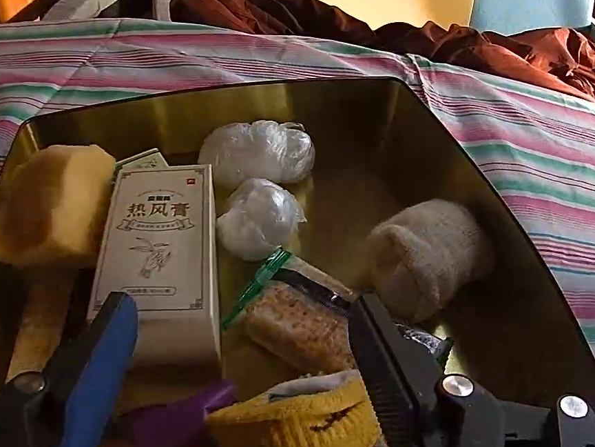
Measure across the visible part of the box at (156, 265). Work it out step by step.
True size ≈ 5.2 cm
Endpoints: (97, 269), (215, 263)
Size in the image = √((215 − 97)² + (269 − 263)²) = 118 px
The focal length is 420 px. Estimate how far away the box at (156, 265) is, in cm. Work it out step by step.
Depth = focal length × true size / size in the image = 420 × 5.2 / 118 = 18.5 cm
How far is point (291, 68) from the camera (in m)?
0.407
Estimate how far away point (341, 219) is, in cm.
26.9
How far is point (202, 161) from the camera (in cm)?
27.7
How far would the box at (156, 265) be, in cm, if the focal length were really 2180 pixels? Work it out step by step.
Depth = focal length × true size / size in the image = 2180 × 5.2 / 118 = 96.1 cm
